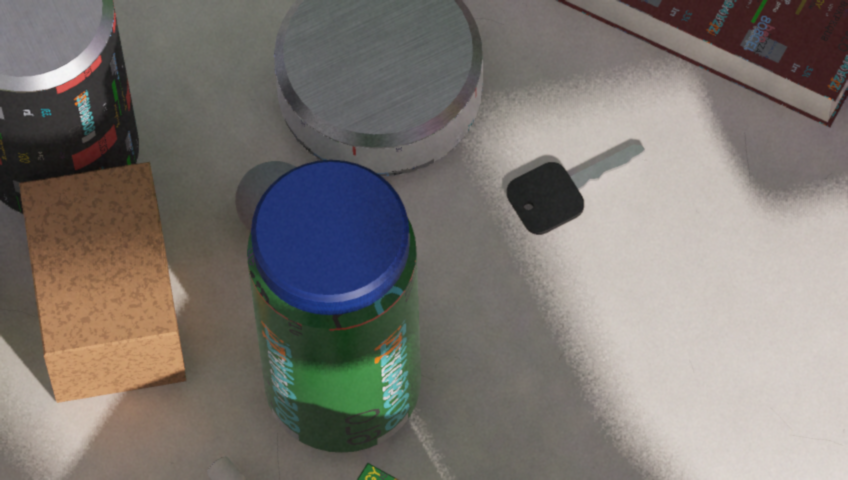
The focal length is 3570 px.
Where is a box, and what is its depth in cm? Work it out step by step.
Location: (102, 282)
Endpoints: (83, 173), (119, 392)
Span in pixels = sqrt((119 - 83)^2 + (392 - 173)^2) = 222 px
Physical span ≈ 8.8 cm
Depth = focal length * physical span / span in pixels = 3570 * 8.8 / 222 = 141.5 cm
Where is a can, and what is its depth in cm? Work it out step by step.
Location: (379, 79)
Endpoints: (277, 88), (482, 88)
Span in pixels = 482 - 277 = 205 px
Physical span ≈ 8.3 cm
Depth = focal length * physical span / span in pixels = 3570 * 8.3 / 205 = 144.5 cm
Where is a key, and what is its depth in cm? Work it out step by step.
Location: (559, 191)
Endpoints: (516, 212), (644, 148)
Span in pixels = sqrt((644 - 516)^2 + (212 - 148)^2) = 143 px
Physical span ≈ 6.0 cm
Depth = focal length * physical span / span in pixels = 3570 * 6.0 / 143 = 149.8 cm
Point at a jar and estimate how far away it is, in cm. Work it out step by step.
Location: (336, 305)
Endpoints: (254, 309), (417, 303)
Span in pixels = sqrt((417 - 254)^2 + (309 - 303)^2) = 163 px
Physical span ≈ 6.1 cm
Depth = focal length * physical span / span in pixels = 3570 * 6.1 / 163 = 133.6 cm
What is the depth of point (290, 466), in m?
1.410
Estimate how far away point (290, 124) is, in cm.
146.1
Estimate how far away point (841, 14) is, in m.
1.465
